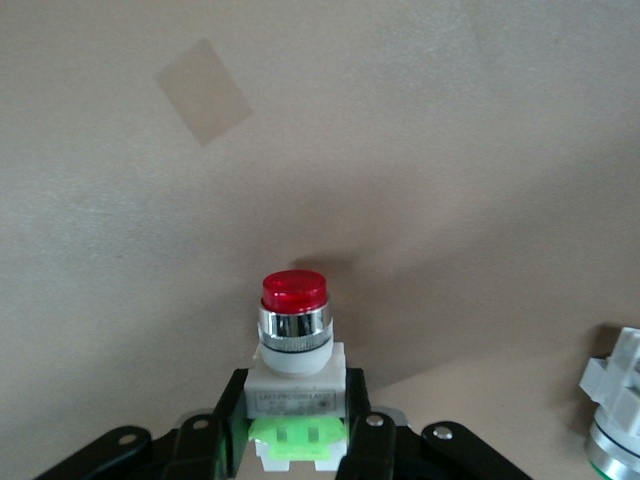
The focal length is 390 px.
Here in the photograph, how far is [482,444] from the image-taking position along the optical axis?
0.103 metres

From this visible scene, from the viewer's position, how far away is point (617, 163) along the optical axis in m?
0.140

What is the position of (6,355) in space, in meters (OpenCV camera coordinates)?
(-0.140, 0.049, 0.171)

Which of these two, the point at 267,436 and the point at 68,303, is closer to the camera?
the point at 267,436

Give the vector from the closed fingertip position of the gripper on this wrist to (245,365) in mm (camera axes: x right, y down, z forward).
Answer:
(-23, -10, 4)

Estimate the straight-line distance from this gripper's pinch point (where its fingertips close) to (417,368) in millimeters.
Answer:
52

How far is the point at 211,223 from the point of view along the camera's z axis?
15.1 centimetres

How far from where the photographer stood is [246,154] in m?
0.144

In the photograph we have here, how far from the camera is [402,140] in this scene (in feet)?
0.461

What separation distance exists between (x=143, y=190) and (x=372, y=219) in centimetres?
8.9

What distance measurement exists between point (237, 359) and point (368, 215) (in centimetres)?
8.4

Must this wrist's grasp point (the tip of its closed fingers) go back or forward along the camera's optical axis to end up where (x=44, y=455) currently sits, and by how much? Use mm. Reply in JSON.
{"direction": "forward", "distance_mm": 21}

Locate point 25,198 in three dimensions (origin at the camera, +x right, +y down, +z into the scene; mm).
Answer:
(-117, -18, 151)

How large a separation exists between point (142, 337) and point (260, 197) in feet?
0.266

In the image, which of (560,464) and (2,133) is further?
(560,464)

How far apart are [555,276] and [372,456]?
0.351ft

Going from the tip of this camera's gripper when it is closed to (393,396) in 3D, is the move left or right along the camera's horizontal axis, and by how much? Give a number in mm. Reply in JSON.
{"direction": "right", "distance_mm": 41}

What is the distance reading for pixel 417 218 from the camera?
0.148 m

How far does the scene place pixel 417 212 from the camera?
148 millimetres

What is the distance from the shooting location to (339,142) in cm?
14.1

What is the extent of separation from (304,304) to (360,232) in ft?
0.123

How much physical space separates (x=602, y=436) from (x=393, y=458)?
0.114 meters

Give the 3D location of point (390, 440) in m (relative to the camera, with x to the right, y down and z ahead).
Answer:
(0.019, 0.054, 0.107)

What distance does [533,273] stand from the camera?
0.153 metres
